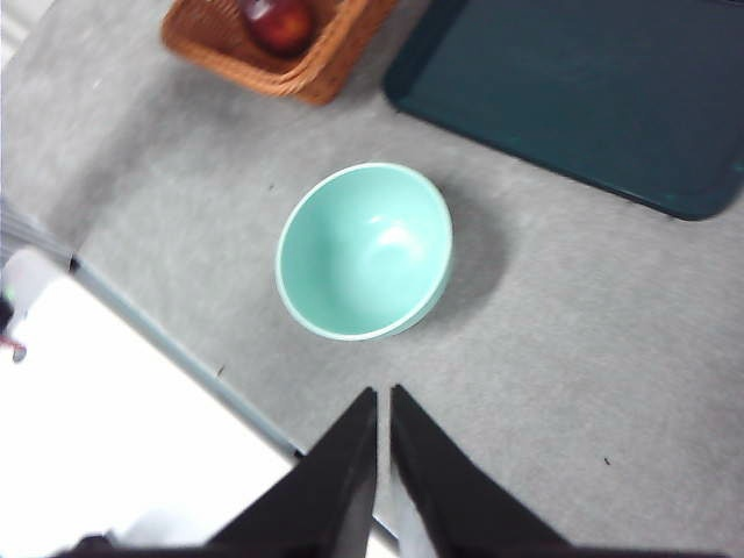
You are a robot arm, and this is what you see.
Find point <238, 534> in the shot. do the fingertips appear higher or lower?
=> higher
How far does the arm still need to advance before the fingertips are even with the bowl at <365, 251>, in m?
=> 0.26
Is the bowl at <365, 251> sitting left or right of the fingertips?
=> left
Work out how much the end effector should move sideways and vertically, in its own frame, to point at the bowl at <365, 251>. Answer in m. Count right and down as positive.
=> (-0.01, 0.05)
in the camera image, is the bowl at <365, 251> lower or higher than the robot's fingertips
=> higher
